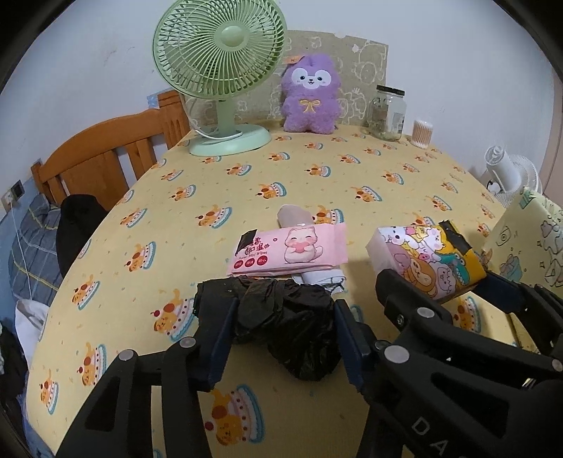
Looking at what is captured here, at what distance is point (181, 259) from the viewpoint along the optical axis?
0.579 feet

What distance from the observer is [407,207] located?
232mm

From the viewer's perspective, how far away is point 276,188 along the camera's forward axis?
0.848 feet

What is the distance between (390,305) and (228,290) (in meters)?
0.09

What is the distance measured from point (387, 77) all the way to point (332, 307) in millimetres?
637

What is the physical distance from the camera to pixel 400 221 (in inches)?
8.34

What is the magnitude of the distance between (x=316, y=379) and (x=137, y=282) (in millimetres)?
161

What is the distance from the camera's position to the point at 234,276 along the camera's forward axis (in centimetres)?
16.1

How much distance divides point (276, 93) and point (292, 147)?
0.24 meters

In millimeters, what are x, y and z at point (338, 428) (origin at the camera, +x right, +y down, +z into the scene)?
(30, 100, 85)

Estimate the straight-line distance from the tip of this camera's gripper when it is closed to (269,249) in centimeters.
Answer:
4.4

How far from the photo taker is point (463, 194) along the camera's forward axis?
27.1 centimetres

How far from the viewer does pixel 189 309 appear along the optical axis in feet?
0.46

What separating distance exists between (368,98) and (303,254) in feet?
1.86

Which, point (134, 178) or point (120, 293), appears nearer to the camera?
point (120, 293)

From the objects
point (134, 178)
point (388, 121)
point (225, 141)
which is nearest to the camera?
point (225, 141)

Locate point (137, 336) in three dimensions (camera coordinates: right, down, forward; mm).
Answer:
(-106, 66, 122)

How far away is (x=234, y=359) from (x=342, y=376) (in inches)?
2.60

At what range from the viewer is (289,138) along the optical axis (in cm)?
41.2

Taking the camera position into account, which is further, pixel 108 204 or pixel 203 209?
pixel 108 204

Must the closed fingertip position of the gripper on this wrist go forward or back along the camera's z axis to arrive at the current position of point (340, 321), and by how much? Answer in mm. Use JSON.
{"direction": "back", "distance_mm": 37}

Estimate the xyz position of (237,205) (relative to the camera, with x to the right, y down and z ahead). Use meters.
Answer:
(-0.051, -0.044, 0.232)

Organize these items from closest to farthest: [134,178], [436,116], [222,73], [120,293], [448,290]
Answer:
[448,290] < [120,293] < [222,73] < [436,116] < [134,178]

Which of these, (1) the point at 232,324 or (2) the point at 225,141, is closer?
(1) the point at 232,324

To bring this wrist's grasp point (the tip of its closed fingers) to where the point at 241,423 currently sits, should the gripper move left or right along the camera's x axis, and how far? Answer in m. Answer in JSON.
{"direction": "left", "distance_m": 0.023}

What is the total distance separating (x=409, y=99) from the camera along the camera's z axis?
446 mm

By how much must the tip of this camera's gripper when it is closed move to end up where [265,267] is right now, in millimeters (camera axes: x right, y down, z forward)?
(-12, -20, 19)
